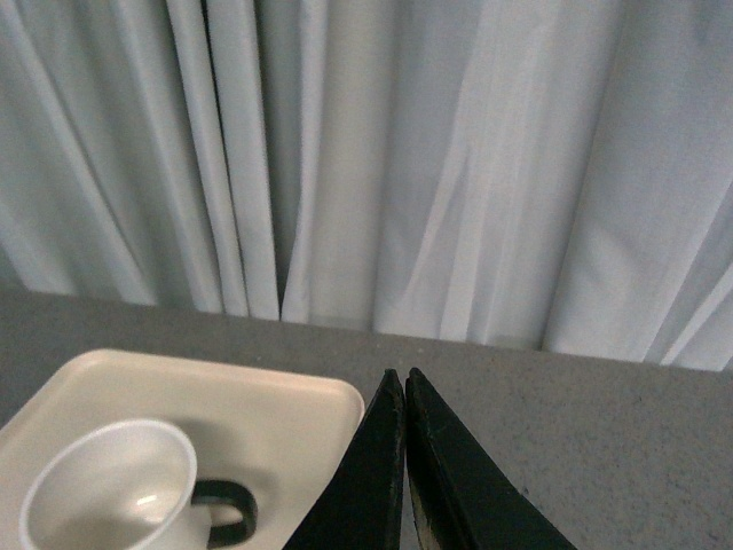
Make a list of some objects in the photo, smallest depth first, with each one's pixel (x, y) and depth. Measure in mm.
1. white mug: [131, 484], 333 mm
2. beige tray: [282, 435], 405 mm
3. white curtain: [557, 174], 406 mm

